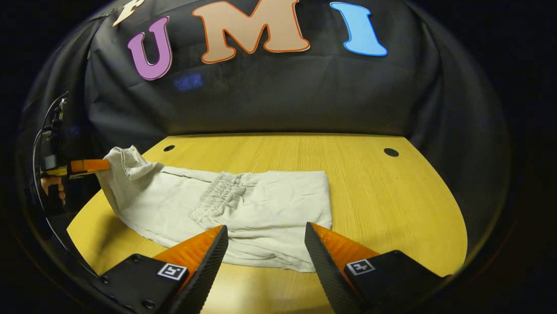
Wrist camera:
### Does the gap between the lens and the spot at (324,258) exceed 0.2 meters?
nope

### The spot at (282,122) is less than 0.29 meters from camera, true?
nope

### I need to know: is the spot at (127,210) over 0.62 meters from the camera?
nope

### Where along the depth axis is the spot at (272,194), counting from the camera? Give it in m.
0.328 meters

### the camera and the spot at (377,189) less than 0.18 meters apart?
nope

